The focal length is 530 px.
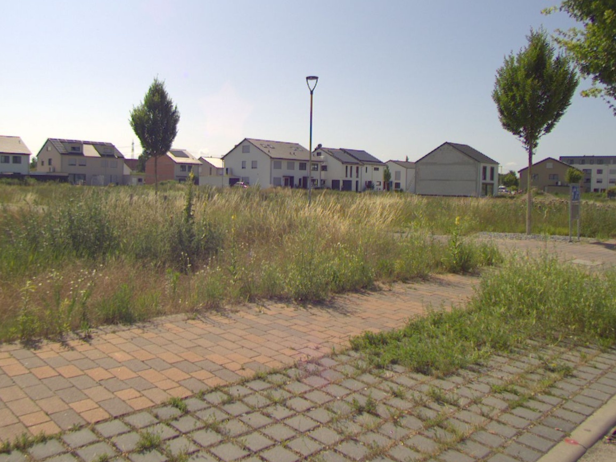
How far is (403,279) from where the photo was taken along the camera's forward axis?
8.29 m

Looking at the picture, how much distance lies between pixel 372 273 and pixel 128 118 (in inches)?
715

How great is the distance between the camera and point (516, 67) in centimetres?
1715

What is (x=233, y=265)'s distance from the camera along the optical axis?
795cm

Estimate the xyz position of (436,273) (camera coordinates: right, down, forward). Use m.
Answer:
(2.01, 0.65, 8.95)

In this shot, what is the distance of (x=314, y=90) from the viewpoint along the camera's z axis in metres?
21.0

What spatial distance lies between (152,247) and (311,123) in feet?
47.5

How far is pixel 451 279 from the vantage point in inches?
340

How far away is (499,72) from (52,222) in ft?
48.7

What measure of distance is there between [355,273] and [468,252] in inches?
112

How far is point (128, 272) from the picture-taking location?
641 centimetres

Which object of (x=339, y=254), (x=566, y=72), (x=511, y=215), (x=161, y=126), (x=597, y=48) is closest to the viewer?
(x=339, y=254)

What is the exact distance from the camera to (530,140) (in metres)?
17.3

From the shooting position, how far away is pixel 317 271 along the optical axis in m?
7.07

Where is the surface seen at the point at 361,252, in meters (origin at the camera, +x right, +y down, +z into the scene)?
(0.73, 0.29, 7.88)

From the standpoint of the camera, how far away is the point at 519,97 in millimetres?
16761

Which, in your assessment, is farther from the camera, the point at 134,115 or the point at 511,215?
the point at 134,115

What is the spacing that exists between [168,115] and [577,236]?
16.0 meters

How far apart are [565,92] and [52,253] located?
1489 centimetres

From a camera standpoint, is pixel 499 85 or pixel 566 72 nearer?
pixel 566 72

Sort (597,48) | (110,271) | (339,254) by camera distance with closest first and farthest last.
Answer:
(110,271) → (339,254) → (597,48)

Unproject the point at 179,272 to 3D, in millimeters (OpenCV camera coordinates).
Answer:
(-1865, 589, 7513)

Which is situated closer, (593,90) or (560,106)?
(593,90)
